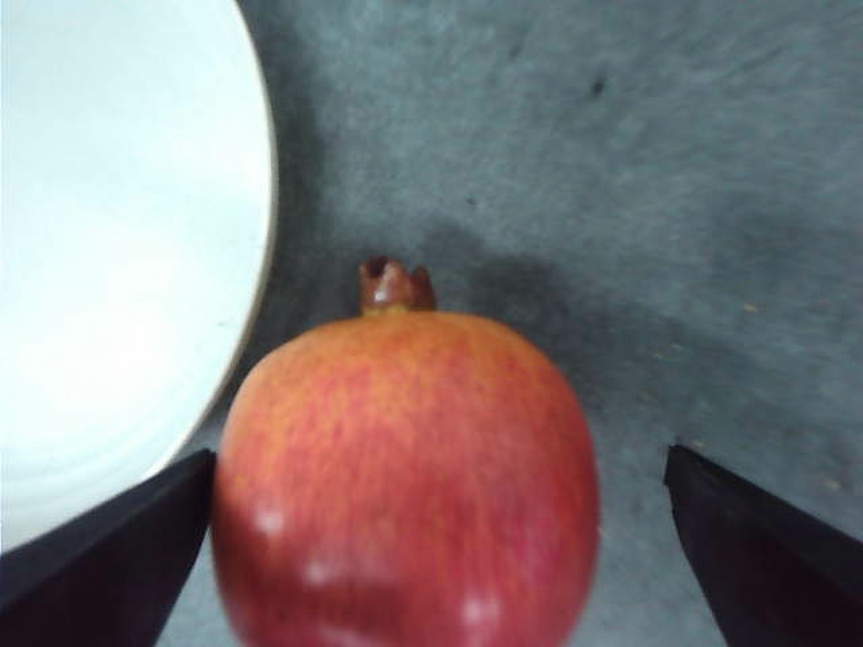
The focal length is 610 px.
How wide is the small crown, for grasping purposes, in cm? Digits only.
1.4
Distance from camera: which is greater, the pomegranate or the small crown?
small crown
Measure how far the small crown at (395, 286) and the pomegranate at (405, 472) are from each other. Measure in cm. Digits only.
4.0
